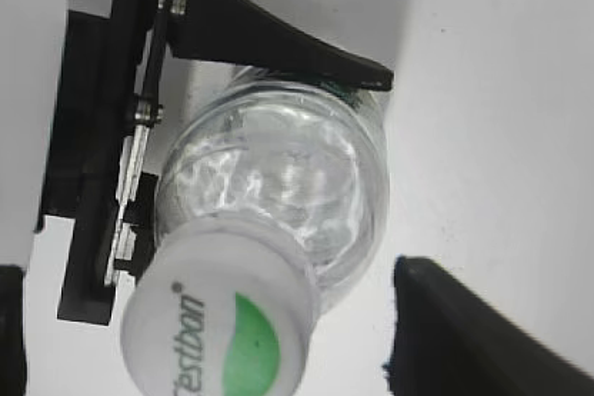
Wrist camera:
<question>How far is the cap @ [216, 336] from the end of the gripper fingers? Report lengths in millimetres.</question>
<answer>9</answer>
